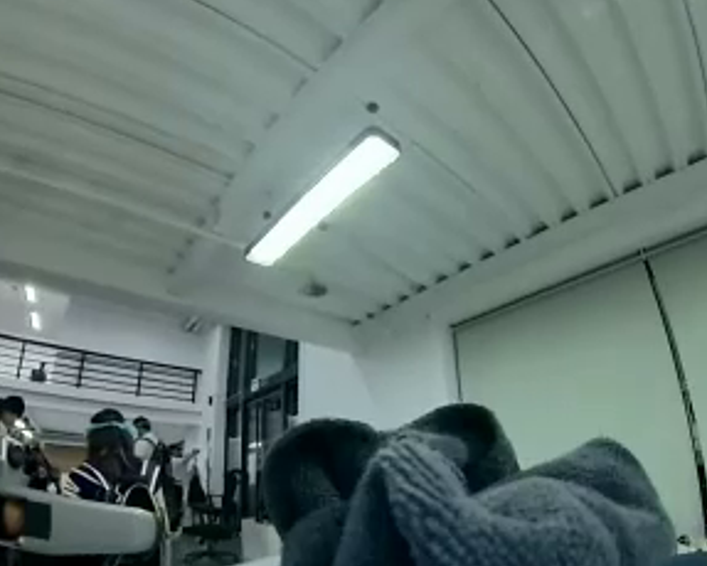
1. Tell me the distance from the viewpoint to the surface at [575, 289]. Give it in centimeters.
265.7 cm
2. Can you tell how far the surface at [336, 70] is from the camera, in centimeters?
163.5 cm
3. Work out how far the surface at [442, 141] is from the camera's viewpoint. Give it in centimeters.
210.0 cm
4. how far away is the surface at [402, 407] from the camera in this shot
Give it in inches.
134.1 in
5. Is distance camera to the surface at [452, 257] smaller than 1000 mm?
no
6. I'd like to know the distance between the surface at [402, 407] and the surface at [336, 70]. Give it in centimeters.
283.0 cm
